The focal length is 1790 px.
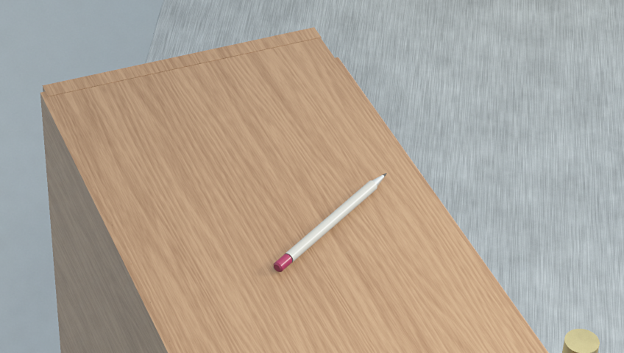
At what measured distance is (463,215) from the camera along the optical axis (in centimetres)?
201.2

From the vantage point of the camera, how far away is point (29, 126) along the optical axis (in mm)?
3433

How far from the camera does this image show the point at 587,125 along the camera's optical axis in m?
2.145

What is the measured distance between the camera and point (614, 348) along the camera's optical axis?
1.860 m

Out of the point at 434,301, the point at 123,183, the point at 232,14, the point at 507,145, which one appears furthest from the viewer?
the point at 232,14

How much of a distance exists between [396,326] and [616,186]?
1.040 m

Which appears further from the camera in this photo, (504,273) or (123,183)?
(504,273)

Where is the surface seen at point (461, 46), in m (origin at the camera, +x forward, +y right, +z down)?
(2.259, 0.188, -0.164)

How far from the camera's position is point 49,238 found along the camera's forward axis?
3.192 meters

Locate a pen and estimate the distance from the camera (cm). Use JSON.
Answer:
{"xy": [327, 224], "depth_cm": 112.4}

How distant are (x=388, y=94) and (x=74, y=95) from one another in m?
0.985

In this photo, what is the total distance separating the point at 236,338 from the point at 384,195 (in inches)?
6.33

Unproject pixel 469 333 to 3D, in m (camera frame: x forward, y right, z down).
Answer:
(1.064, 0.093, 0.093)

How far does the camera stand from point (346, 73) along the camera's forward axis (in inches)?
50.46

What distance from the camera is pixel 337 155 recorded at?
1187 millimetres

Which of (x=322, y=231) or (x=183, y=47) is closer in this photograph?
(x=322, y=231)

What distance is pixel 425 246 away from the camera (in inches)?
44.15

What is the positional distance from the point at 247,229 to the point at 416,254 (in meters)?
0.108
